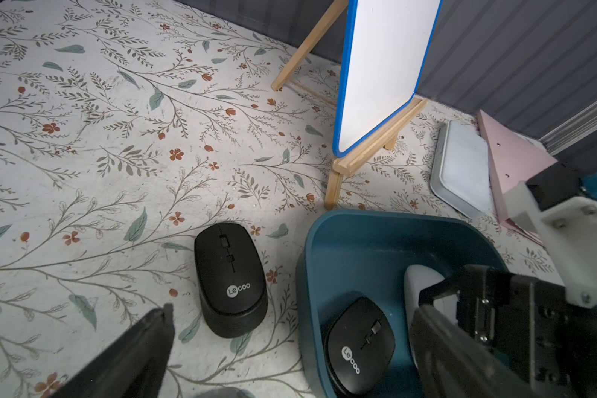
- width (the black mouse) (centimetres): 5.8
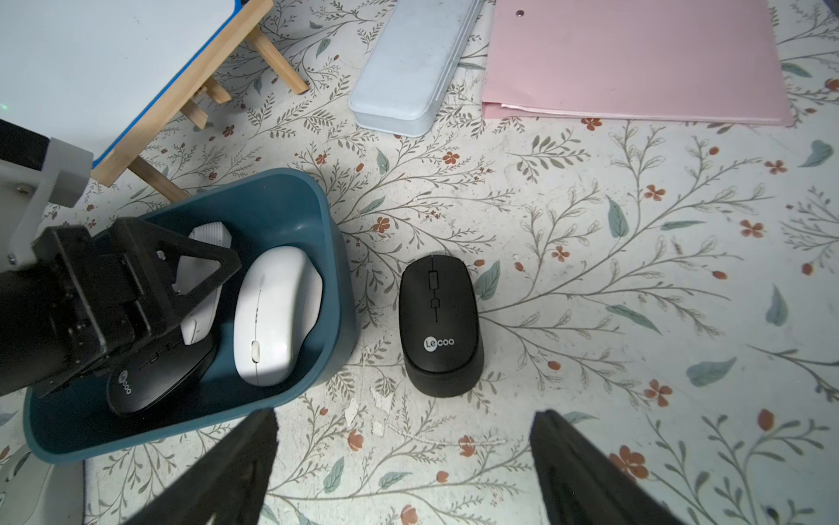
- width (the white mouse @ (272,317)) (centimetres): 6.3
